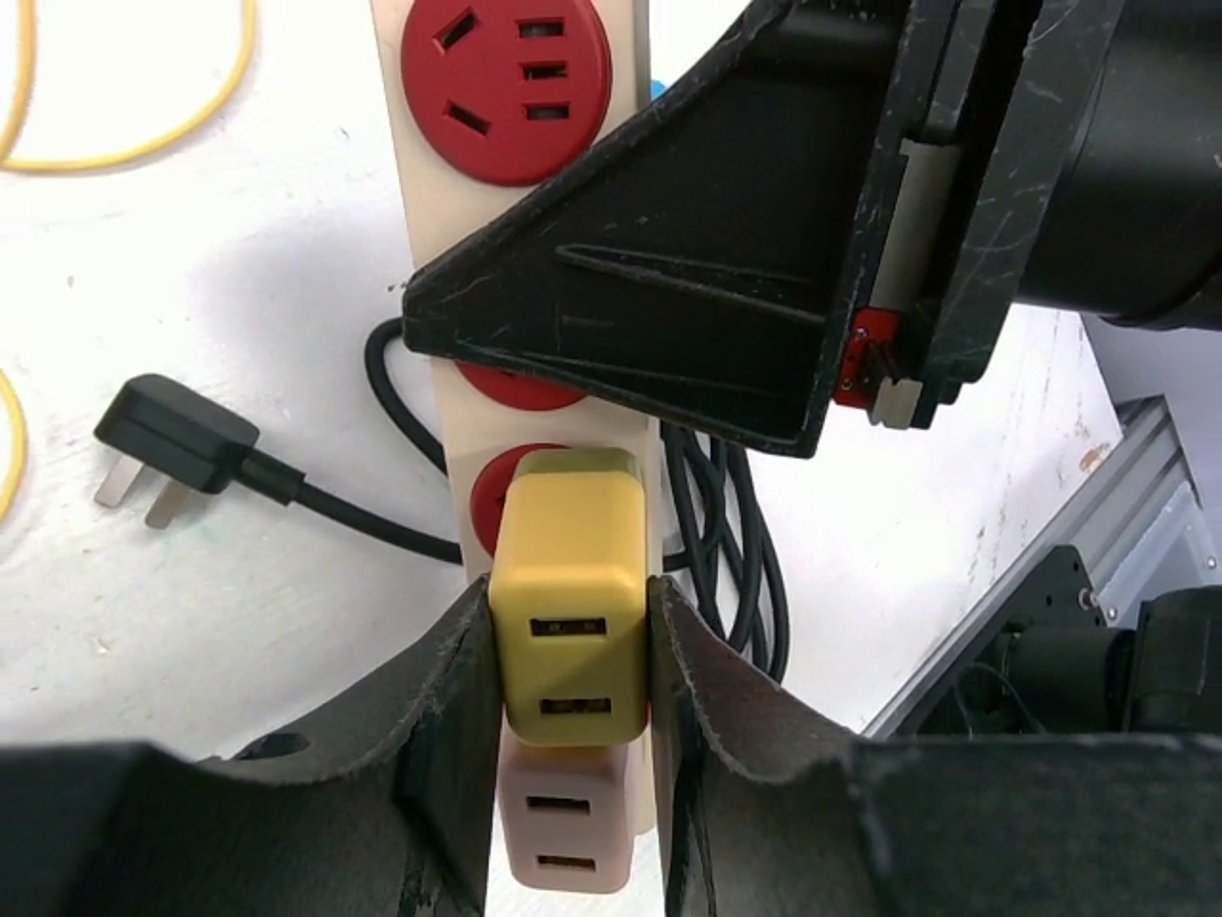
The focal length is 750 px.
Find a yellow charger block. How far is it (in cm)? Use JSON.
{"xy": [566, 593], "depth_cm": 11.9}
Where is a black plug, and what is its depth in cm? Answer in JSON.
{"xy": [163, 425], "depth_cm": 19.6}
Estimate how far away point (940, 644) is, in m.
0.405
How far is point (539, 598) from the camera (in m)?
0.120
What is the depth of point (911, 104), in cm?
9.8
